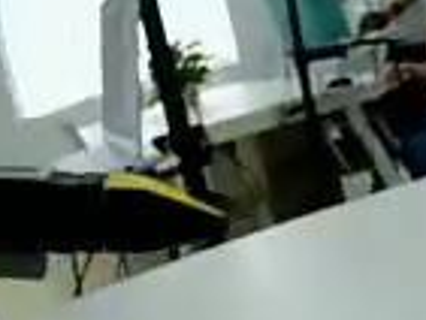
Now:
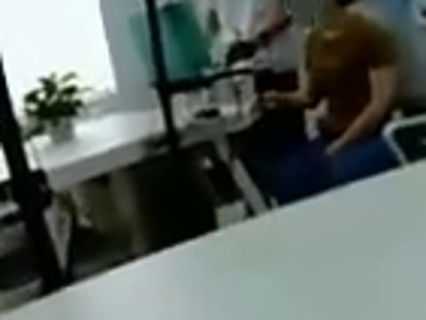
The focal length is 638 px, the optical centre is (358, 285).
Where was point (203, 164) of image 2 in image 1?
[332, 134]
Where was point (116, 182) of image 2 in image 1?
[242, 149]
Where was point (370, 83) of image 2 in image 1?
out of view
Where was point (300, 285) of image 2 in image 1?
out of view
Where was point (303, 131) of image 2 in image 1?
out of view
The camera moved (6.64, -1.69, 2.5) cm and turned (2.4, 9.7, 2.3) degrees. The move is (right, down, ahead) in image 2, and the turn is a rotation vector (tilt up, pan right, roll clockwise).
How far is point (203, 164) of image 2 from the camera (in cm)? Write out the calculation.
In image 1: (332, 134)
Lens distortion: too large to triangulate
Depth ≈ 262.7 cm
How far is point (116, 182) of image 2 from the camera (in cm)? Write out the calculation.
In image 1: (242, 149)
Lens distortion: too large to triangulate
Depth ≈ 272.4 cm
